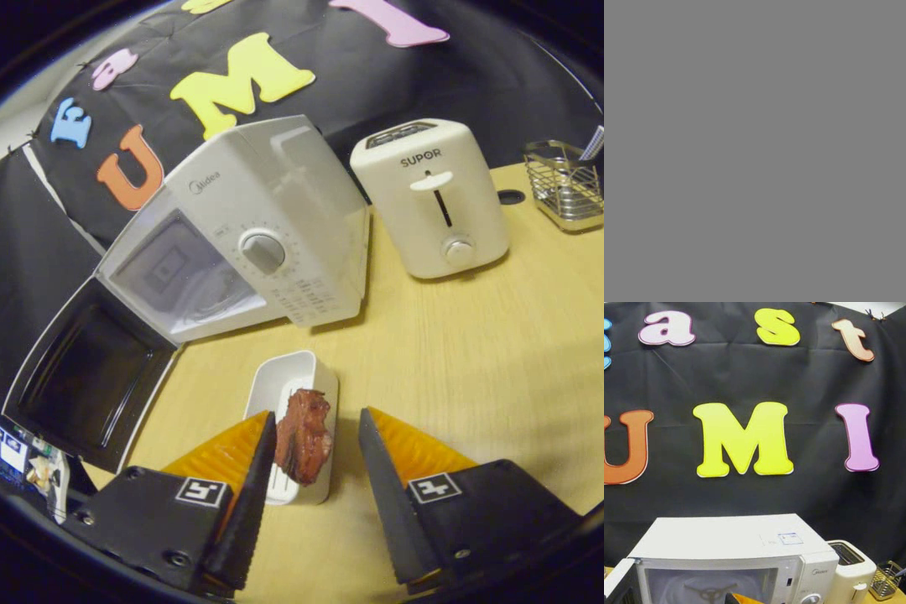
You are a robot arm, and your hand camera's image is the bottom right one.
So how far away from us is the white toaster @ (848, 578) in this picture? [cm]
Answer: 42.7 cm.
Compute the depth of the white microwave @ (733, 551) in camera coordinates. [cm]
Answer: 38.3 cm.
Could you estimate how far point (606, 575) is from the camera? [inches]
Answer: 12.2 in.
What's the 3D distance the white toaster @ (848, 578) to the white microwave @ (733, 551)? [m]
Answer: 0.278 m.
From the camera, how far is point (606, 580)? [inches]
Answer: 9.8 in.
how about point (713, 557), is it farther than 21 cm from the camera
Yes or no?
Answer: Yes.
